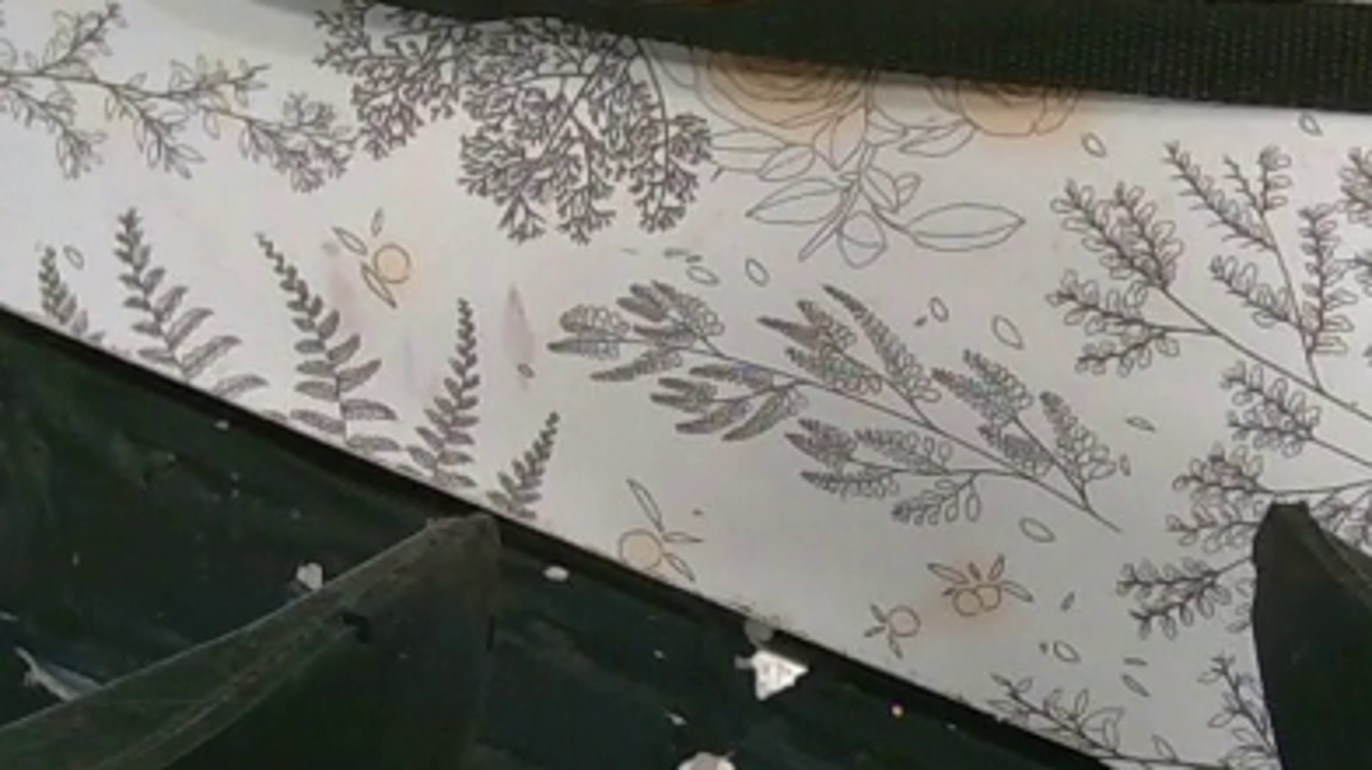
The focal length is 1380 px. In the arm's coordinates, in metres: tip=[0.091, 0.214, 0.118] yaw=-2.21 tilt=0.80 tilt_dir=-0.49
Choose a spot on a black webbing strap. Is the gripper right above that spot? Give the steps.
Black webbing strap: pixel (1261, 50)
Where the gripper would land: (967, 434)
Gap right in the image ≈ 0.051 m
Gap up in the image ≈ 0.068 m
Image right, in the arm's axes = (cos(yaw), sin(yaw)) = (cos(-2.21), sin(-2.21)) = (-0.597, -0.803)
Image up, in the arm's axes = (-sin(yaw), cos(yaw)) = (0.803, -0.597)
Move = gap right * image right + gap up * image up = 0.051 * (-0.597, -0.803) + 0.068 * (0.803, -0.597) = (0.024, -0.082) m
Target = tip + move = (0.091, 0.214) + (0.024, -0.082) = (0.115, 0.132) m
Length of the move = sqrt(0.024^2 + (-0.082)^2) = 0.085 m
Lined up (within 0.02 m)? 0.085 >= 0.02, so no
